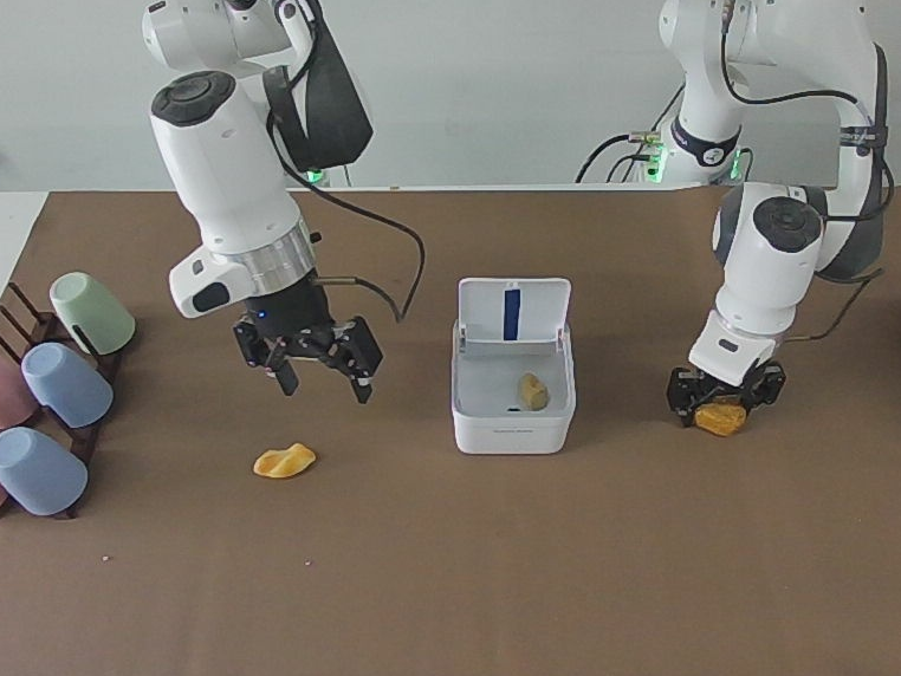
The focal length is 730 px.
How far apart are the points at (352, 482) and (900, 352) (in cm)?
80.2
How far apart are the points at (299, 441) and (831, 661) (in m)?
0.690
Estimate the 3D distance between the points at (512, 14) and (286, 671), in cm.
143.5
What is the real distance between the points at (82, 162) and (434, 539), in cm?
163.5
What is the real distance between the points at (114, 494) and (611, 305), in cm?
72.7
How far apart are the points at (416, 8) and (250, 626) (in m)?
1.347
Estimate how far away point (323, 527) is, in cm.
89.5
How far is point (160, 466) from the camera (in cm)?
93.7
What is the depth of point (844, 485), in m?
0.937
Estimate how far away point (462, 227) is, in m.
1.198
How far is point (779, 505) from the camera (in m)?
0.920
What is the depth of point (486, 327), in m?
0.931
